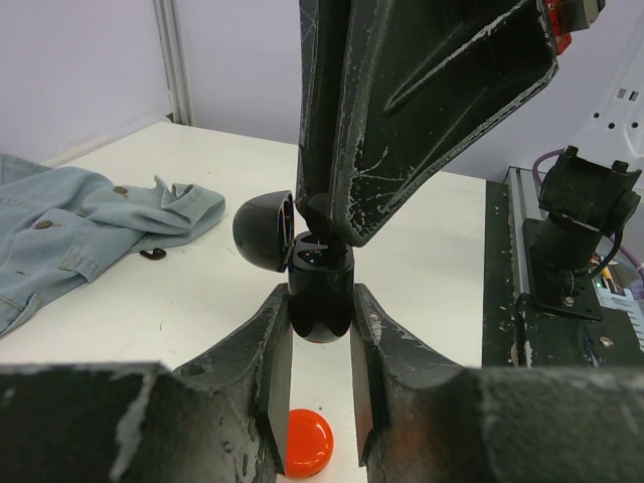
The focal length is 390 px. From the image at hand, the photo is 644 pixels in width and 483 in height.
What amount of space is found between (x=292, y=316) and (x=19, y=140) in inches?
26.95

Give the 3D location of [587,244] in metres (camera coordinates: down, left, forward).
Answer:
(0.004, -0.297, 0.446)

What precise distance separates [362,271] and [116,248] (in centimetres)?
28.9

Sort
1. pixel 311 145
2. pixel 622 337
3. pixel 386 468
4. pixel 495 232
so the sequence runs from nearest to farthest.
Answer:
pixel 386 468 → pixel 311 145 → pixel 622 337 → pixel 495 232

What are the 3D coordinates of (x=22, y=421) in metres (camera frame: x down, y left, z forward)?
(0.015, 0.025, 0.031)

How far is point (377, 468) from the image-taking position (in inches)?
3.14

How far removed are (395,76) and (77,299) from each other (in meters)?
0.43

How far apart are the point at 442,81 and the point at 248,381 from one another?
0.09 m

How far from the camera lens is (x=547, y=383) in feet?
0.11

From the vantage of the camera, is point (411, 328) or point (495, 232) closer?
point (411, 328)

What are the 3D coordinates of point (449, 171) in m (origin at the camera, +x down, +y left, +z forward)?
(-0.140, -0.246, 0.796)

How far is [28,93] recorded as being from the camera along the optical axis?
0.59 metres

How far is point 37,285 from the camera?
38.7cm

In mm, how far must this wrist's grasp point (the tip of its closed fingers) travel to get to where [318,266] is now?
36

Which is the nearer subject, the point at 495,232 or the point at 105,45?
the point at 495,232

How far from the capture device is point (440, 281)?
468 mm

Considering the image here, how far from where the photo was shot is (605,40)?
603 mm

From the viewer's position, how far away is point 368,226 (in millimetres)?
109

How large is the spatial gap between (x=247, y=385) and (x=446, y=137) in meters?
0.09

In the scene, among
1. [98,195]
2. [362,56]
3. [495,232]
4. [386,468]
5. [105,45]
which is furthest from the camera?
[105,45]

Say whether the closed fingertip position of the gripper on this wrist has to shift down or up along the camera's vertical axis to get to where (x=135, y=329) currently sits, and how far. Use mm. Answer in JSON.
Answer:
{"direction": "down", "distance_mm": 68}

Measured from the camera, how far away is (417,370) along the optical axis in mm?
71

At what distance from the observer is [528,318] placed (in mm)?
419

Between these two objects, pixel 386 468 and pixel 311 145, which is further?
pixel 311 145

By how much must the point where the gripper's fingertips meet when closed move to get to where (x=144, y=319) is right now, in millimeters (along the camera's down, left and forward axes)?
(60, 182, 243)

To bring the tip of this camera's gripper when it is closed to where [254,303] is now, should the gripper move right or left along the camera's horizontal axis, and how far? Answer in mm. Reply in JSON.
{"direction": "left", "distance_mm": 77}

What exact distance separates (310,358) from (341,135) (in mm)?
297
